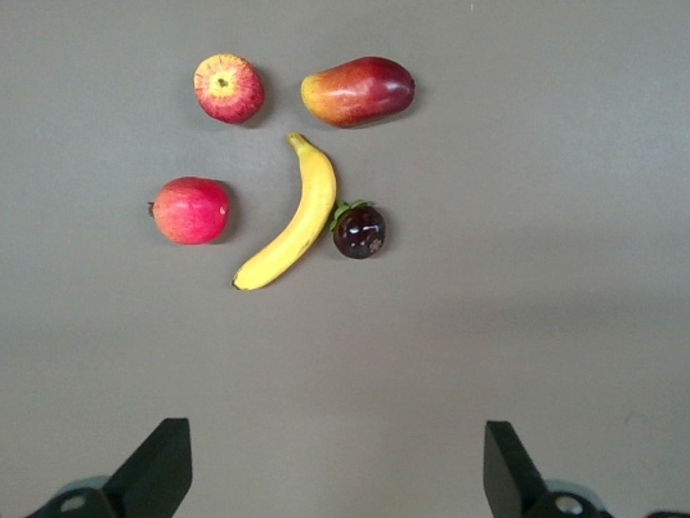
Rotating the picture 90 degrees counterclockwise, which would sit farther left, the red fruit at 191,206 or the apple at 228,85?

The apple.

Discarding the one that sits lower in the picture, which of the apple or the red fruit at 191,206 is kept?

The apple.

